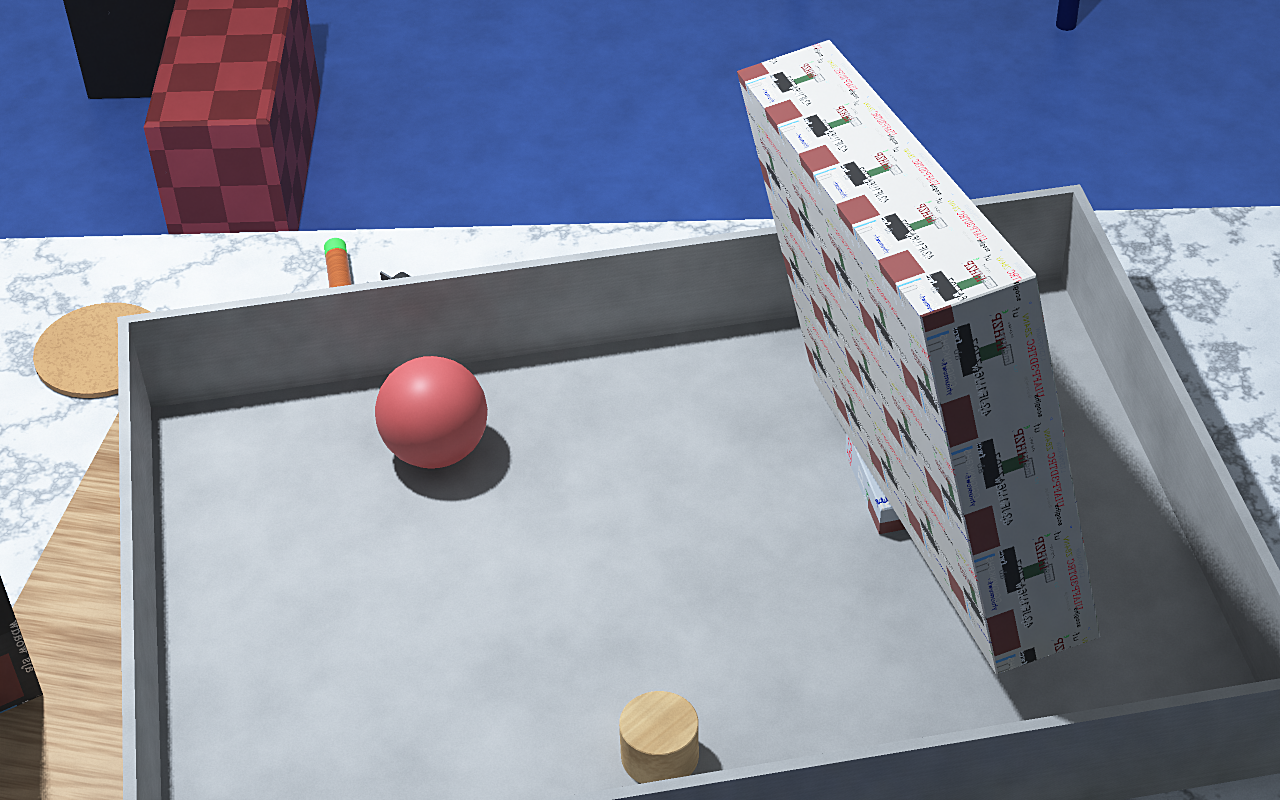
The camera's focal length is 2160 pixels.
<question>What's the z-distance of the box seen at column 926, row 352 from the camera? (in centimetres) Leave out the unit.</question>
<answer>98</answer>
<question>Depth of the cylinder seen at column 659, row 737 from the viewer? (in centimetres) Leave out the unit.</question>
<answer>112</answer>
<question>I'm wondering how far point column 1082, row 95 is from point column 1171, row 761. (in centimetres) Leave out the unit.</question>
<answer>189</answer>
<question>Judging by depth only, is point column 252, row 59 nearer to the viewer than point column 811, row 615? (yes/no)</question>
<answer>No.</answer>
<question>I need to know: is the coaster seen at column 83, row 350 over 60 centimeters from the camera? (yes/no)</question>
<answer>Yes.</answer>
